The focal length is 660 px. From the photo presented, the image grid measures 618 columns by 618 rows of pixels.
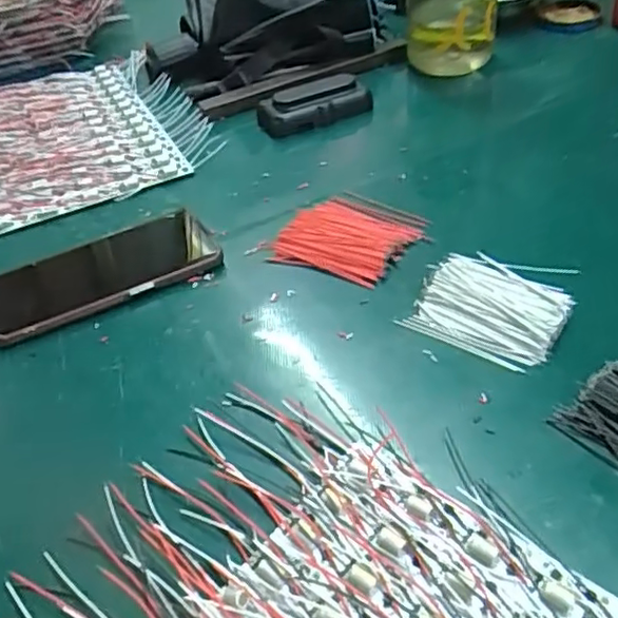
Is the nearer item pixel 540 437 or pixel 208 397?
pixel 540 437

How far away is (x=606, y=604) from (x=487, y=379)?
0.13 metres

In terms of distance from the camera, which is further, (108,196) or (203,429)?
(108,196)

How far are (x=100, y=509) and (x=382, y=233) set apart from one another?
0.853ft

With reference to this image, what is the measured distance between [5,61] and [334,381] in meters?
0.62

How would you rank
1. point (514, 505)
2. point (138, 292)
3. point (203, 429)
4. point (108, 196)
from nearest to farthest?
point (514, 505) → point (203, 429) → point (138, 292) → point (108, 196)

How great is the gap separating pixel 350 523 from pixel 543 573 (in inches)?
3.50

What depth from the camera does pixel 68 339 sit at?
43.8cm

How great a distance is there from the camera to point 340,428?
0.36m

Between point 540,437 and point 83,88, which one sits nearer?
point 540,437

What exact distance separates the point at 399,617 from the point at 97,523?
15.4 cm

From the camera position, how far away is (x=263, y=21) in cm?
66.5

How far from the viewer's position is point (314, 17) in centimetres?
66.7

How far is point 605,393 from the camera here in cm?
35.4

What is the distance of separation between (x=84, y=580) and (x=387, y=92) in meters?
0.52

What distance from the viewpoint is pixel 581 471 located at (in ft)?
1.09

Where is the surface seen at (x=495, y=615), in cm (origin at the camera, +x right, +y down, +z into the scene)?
(7.9, 13.1, 28.2)

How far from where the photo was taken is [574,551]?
11.91 inches

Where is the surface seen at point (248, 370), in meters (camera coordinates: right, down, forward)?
(-0.037, 0.038, 0.407)

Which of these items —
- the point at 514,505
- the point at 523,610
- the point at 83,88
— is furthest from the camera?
the point at 83,88

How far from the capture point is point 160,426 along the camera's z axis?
0.38 meters

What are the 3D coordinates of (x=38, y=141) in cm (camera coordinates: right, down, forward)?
(-25.9, -16.0, 63.4)

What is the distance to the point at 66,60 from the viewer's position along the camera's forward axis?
2.551 feet
